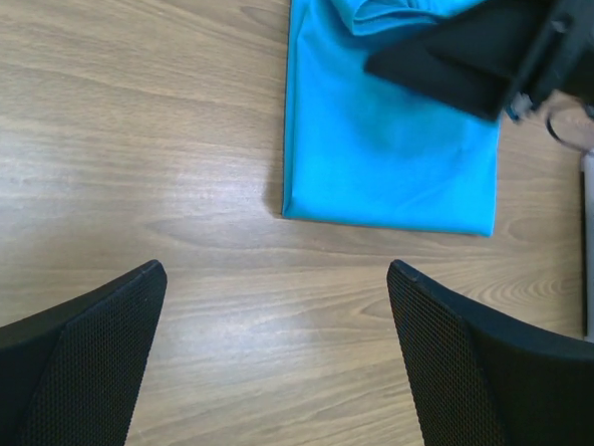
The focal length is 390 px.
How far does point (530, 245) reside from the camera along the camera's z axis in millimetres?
454

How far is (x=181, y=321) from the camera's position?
238 millimetres

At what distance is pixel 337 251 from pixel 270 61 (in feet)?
0.481

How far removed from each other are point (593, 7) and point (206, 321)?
10.46 inches

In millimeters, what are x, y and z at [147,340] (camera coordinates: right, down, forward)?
(-51, 40, 132)

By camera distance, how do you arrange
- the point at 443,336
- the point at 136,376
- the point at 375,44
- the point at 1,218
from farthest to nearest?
the point at 375,44
the point at 1,218
the point at 136,376
the point at 443,336

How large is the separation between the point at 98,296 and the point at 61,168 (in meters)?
0.131

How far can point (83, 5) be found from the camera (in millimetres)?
210

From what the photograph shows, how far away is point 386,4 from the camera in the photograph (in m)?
0.287

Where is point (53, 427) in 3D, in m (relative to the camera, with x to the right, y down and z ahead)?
(-0.051, 0.042, 0.080)

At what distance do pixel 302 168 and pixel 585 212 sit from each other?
0.455 metres

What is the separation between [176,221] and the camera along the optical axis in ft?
0.776

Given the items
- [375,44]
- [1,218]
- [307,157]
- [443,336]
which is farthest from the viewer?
[375,44]

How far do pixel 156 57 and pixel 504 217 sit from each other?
0.376 metres

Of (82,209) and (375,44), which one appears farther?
(375,44)

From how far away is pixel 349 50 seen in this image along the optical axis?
29.6cm

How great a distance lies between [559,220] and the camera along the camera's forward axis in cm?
49.1

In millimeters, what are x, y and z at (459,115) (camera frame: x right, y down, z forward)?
(147, -98, 356)

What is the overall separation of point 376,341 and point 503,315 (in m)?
0.244

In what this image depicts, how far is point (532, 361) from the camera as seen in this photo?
6.2cm

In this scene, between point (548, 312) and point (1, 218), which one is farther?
point (548, 312)

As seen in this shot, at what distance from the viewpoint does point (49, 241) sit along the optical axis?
201 millimetres

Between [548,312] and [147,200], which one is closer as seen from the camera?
[147,200]
